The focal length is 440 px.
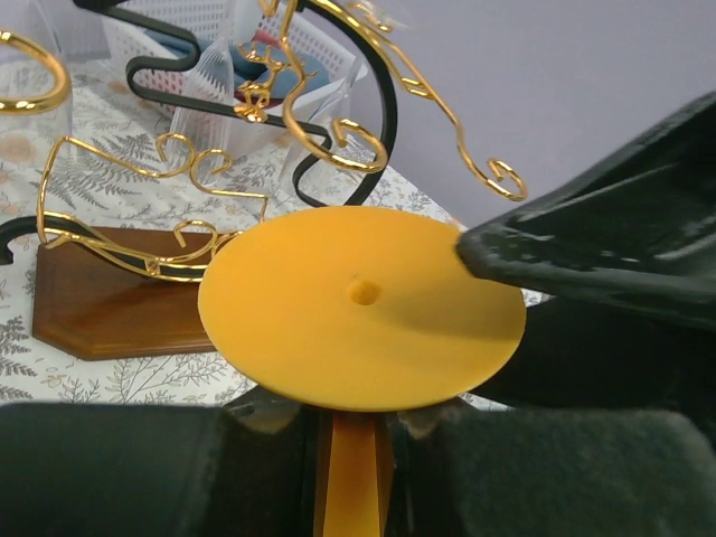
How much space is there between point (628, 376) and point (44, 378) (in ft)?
1.210

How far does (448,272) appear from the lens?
106mm

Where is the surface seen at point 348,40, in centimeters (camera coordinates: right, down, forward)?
(-2.1, -41.7, 77.1)

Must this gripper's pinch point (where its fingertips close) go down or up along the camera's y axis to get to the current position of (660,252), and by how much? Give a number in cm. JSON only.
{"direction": "up", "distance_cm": 2.3}

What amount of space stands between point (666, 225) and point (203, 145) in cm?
49.6

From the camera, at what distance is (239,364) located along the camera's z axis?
0.079 metres

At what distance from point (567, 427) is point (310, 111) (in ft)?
2.048

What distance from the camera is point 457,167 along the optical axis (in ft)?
2.545

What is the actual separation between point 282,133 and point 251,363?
64.4 centimetres

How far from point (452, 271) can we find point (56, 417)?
0.087 meters

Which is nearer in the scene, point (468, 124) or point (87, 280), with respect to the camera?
point (87, 280)

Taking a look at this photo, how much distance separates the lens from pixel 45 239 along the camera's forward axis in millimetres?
289

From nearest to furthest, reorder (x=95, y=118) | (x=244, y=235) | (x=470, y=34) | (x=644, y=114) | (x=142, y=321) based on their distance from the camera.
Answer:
(x=244, y=235)
(x=142, y=321)
(x=95, y=118)
(x=644, y=114)
(x=470, y=34)

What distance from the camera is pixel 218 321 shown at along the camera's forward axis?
0.087 metres

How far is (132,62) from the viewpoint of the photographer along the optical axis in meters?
0.239

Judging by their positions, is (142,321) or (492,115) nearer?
(142,321)

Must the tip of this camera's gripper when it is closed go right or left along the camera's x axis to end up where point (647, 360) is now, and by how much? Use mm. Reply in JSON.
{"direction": "right", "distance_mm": 78}

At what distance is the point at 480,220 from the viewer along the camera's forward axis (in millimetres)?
802

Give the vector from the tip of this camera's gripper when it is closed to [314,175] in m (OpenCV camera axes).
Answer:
(-0.064, -0.165, 0.495)

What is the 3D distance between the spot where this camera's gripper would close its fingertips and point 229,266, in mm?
59

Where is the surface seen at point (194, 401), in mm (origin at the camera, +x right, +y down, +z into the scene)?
(-137, 104, 356)

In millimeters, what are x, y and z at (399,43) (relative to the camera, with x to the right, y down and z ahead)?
(67, -390, 728)

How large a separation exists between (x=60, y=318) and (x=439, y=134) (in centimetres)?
63.1

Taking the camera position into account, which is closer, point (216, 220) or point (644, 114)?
point (216, 220)

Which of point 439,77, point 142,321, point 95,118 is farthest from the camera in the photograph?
point 439,77

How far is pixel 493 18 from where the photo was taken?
65.2 centimetres

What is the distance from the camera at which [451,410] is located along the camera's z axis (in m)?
0.074
